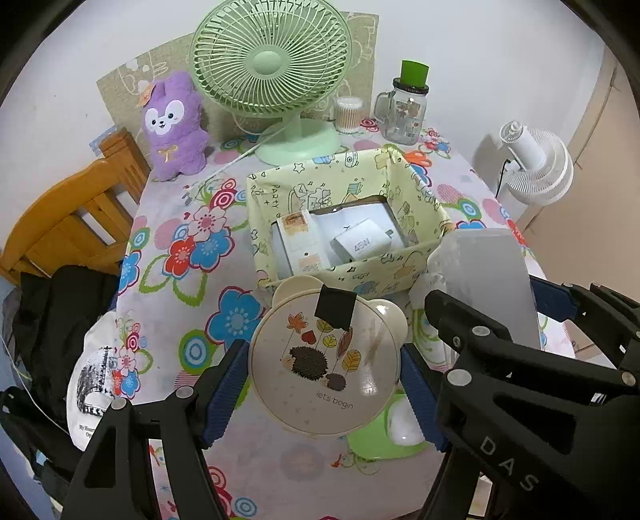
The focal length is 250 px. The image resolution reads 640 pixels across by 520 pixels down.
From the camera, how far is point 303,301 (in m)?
0.121

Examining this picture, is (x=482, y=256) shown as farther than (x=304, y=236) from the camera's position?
No

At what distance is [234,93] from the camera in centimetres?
24.8

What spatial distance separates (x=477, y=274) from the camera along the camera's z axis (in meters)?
0.102

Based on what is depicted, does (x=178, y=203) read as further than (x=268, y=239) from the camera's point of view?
Yes

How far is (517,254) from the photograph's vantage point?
10.8 centimetres

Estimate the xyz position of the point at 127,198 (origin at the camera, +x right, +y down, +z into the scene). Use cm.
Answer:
(-54.0, -22.4, 49.4)

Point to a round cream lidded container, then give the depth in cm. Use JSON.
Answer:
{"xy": [325, 362], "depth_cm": 11.2}

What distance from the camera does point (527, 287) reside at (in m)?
0.103

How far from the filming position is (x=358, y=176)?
305 millimetres

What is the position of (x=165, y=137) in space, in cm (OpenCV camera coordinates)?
(-29.9, -27.0, 34.0)

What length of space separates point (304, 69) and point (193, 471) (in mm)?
368

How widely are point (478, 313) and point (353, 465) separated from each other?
0.741 feet

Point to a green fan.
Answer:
(272,64)

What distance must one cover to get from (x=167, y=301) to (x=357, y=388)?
0.306 m

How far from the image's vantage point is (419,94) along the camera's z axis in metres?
0.343

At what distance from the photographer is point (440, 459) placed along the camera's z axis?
203 mm

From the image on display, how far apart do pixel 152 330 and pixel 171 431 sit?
299mm

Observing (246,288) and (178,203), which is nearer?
(246,288)
